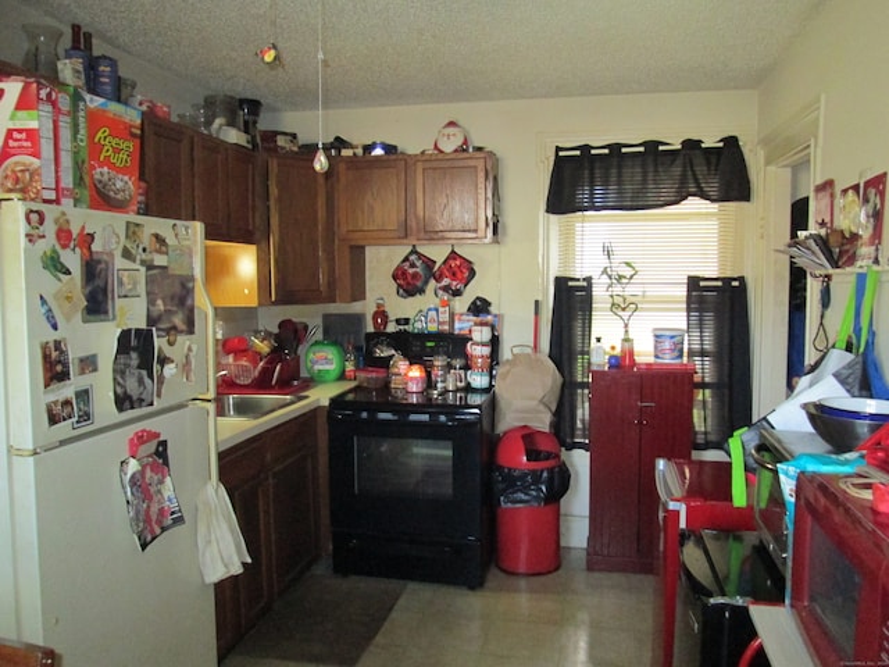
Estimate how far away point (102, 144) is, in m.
1.90
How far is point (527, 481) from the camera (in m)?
3.33
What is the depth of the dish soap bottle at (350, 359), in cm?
393.8
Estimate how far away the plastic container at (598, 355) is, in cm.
359.6
